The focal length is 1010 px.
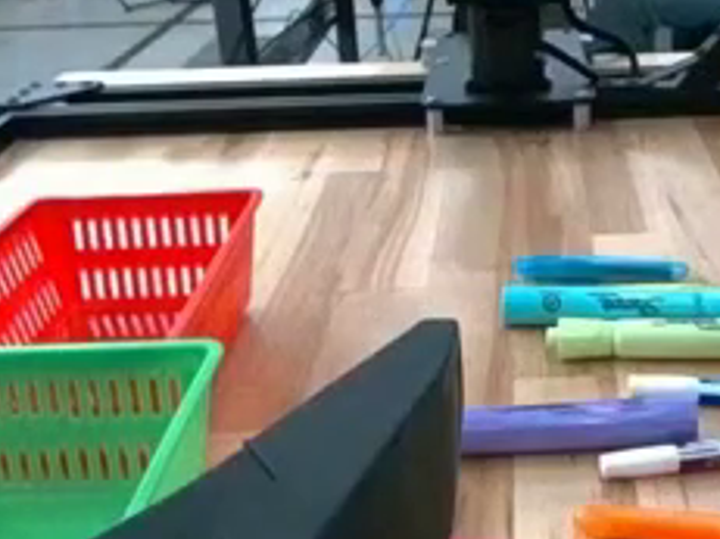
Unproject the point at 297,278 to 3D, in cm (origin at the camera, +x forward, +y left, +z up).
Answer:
(55.2, 3.0, -0.4)

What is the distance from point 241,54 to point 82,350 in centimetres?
161.1

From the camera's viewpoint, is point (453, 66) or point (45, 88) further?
point (45, 88)

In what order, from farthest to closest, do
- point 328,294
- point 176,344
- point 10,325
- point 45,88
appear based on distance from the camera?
point 45,88, point 328,294, point 10,325, point 176,344

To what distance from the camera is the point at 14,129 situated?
811 millimetres

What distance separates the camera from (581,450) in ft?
1.265

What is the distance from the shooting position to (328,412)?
0.273 feet

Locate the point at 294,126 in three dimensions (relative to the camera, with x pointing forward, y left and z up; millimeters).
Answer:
(785, 46, 109)

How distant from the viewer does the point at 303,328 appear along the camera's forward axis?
1.643ft

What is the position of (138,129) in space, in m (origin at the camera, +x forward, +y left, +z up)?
(0.804, 0.161, 0.107)

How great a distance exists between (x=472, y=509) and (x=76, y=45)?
431.1 centimetres

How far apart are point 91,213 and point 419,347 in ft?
1.492

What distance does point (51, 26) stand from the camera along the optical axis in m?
4.696

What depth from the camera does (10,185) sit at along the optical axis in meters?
0.729

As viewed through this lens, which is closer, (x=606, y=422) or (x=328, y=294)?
(x=606, y=422)

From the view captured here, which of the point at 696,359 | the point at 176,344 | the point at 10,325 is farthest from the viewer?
the point at 10,325

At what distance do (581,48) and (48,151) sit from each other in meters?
0.409

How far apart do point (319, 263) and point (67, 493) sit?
20.6cm

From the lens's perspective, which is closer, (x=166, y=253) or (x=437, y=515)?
(x=437, y=515)

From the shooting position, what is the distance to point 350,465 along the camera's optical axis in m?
0.073

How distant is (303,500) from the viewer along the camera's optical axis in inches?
2.71

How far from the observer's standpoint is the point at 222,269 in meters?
0.458

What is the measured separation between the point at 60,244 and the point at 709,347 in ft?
1.037
